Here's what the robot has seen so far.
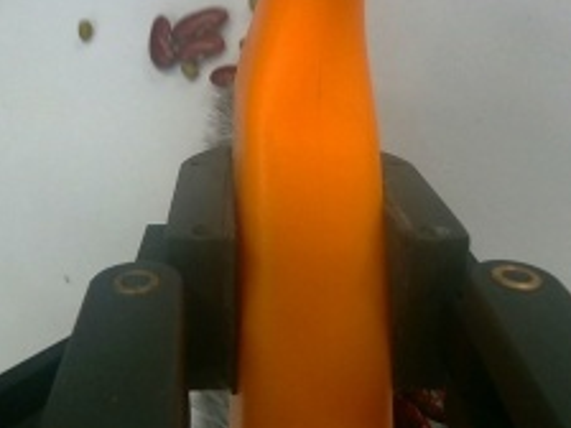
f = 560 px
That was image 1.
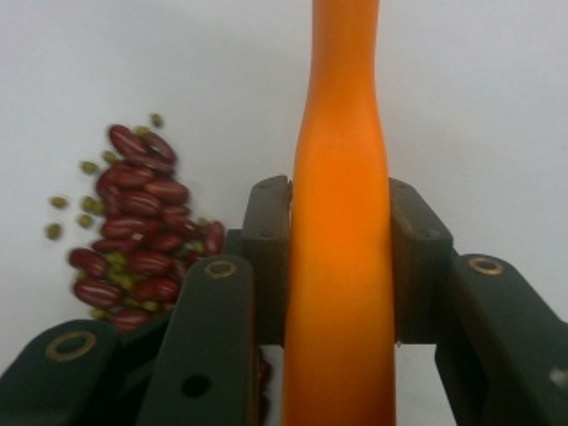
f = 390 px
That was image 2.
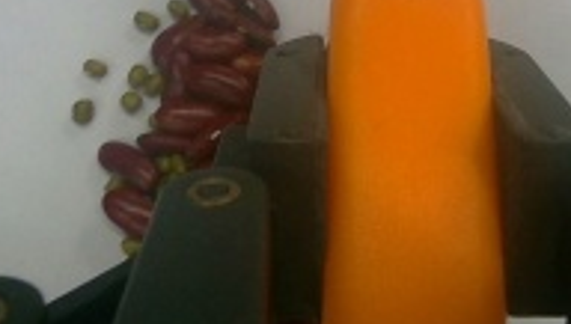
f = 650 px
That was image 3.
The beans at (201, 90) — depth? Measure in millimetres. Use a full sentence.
In this image, the depth of the beans at (201, 90) is roughly 146 millimeters.
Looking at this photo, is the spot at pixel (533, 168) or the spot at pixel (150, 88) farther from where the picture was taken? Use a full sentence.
Of the spot at pixel (533, 168) and the spot at pixel (150, 88), the more remote from the camera is the spot at pixel (150, 88).
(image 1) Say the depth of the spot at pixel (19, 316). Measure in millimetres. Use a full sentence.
As far as I can tell, the spot at pixel (19, 316) is 156 millimeters from the camera.
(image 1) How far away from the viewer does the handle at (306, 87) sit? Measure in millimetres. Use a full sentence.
The camera's distance to the handle at (306, 87) comes out to 71 millimeters.
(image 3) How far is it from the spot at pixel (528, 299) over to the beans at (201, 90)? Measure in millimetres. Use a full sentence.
Measured in 3D, the distance from the spot at pixel (528, 299) to the beans at (201, 90) is 89 millimeters.
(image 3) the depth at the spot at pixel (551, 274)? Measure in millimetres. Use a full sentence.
Seen from the camera, the spot at pixel (551, 274) lies at a depth of 77 millimeters.
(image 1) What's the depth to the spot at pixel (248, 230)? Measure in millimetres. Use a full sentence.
Looking through the camera, the spot at pixel (248, 230) is about 73 millimeters away.
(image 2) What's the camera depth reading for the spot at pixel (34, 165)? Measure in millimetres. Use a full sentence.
Measured from the camera, the spot at pixel (34, 165) is 141 millimeters away.
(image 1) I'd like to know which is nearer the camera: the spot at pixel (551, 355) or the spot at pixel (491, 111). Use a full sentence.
Of the spot at pixel (491, 111) and the spot at pixel (551, 355), the one nearer the lens is the spot at pixel (551, 355).
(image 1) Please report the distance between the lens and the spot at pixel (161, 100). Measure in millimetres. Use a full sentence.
The spot at pixel (161, 100) lies at roughly 161 millimeters from the camera.
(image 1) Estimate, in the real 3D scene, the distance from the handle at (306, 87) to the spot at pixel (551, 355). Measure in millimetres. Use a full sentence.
The actual distance between the handle at (306, 87) and the spot at pixel (551, 355) is close to 41 millimeters.
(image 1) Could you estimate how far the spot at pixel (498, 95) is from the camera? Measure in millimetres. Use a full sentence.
Looking through the camera, the spot at pixel (498, 95) is about 143 millimeters away.
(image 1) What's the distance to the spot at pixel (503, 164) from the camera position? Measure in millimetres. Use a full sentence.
The spot at pixel (503, 164) appears at a camera distance of 139 millimeters.
